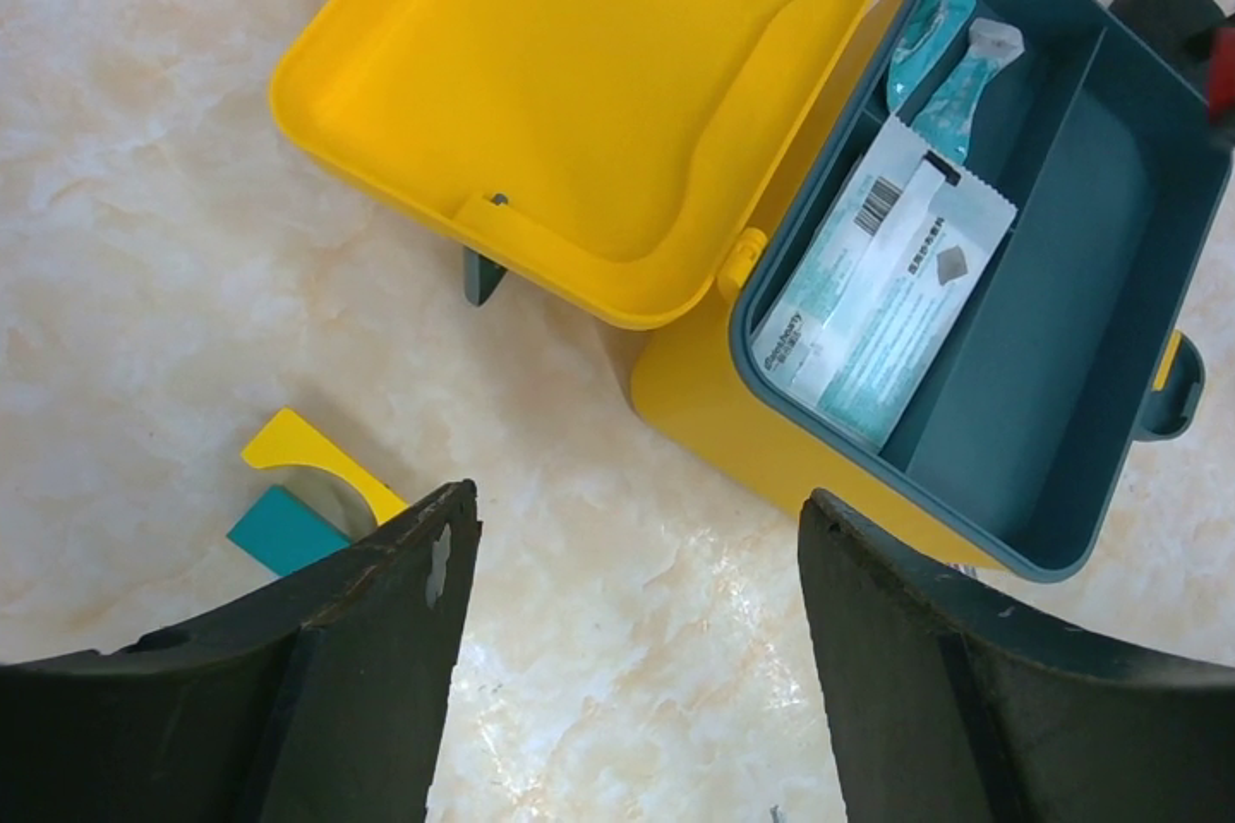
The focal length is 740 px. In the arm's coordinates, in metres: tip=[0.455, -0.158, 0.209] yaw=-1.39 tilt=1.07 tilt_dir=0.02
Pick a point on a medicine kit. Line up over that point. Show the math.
Medicine kit: pixel (626, 141)
Going straight down, the gripper lands at: (510, 525)
Error right in the picture ≈ 0.026 m
Error up in the picture ≈ 0.138 m
Picture right, in the arm's axes = (cos(yaw), sin(yaw)) = (cos(-1.39), sin(-1.39)) = (0.180, -0.984)
Picture up, in the arm's axes = (-sin(yaw), cos(yaw)) = (0.984, 0.180)
Move = error right * picture right + error up * picture up = 0.026 * (0.180, -0.984) + 0.138 * (0.984, 0.180) = (0.140, -0.001) m
Target = tip + move = (0.455, -0.158) + (0.140, -0.001) = (0.595, -0.159) m
Distance to move = sqrt(0.140^2 + (-0.001)^2) = 0.140 m
Already lined up (within 0.02 m)? 0.140 >= 0.02, so no
